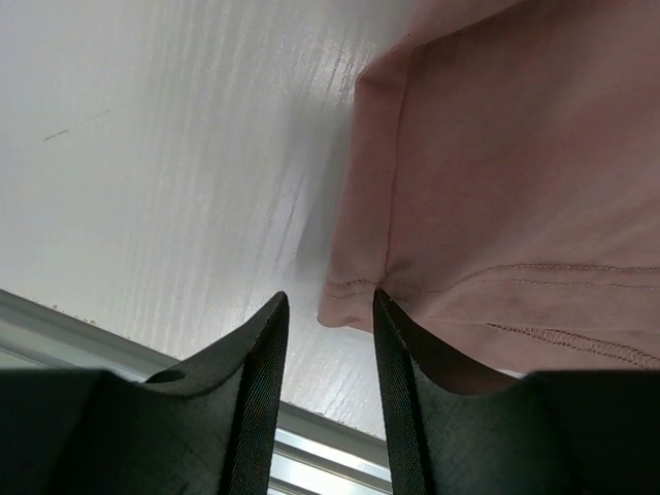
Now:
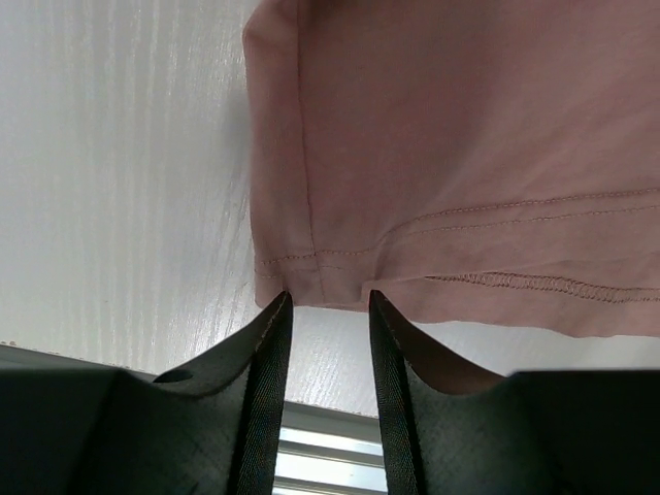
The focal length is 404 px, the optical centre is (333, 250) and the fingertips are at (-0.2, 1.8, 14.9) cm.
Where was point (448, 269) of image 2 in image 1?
[511, 320]
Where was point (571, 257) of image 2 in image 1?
[642, 328]
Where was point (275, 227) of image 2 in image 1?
[353, 254]
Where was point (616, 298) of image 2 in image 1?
out of view
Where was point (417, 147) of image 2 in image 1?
[503, 201]
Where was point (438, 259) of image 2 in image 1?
[503, 308]
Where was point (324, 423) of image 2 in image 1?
[340, 439]
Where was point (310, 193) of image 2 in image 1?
[392, 229]
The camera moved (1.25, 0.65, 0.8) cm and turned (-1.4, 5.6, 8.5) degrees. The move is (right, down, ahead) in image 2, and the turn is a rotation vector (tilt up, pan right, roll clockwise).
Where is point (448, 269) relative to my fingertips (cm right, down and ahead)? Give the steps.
Same point in image 1: (511, 320)
Lens distortion: small
Without the rotation = (511, 320) rotated by (1.4, -5.6, -8.5) degrees = (473, 284)
Shift in x = 473 − 448 = 25 px
Pixels from centre = 473 − 333 = 140 px
Depth = (focal length × move right − pixels from centre × move ahead) ÷ shift = (404 × 1.25 − 140 × 0.8) ÷ 25 = (505 − 112) ÷ 25 = 393 ÷ 25 = 15.7 cm
Right of the camera = (x − centre x) × depth ÷ focal length = (448 − 333) × 15.7 ÷ 404 = 4.5 cm
Down from the camera = (y − centre y) × depth ÷ focal length = (269 − 250) × 15.7 ÷ 404 = 0.7 cm
From the fingertips = (right, down, depth) − fingertips = (4.5, 0.7, 15.7) − (-0.2, 1.8, 14.9) = (4.7, -1.1, 0.8) cm
Between the fingers? maybe
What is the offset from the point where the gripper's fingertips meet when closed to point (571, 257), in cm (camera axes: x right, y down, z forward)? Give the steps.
Same point in image 1: (642, 328)
Lens distortion: small
Without the rotation = (642, 328) rotated by (1.4, -5.6, -8.5) degrees = (590, 273)
Shift in x = 590 − 571 = 19 px
Pixels from centre = 590 − 333 = 257 px
Depth = (focal length × move right − pixels from centre × move ahead) ÷ shift = (404 × 1.25 − 257 × 0.8) ÷ 19 = (505 − 205.6) ÷ 19 = 299.4 ÷ 19 = 15.8 cm
Right of the camera ≈ 9.5 cm
Down from the camera ≈ 0.3 cm
From the fingertips = (right, down, depth) − fingertips = (9.5, 0.3, 15.8) − (-0.2, 1.8, 14.9) = (9.7, -1.5, 0.9) cm
Between the fingers? no
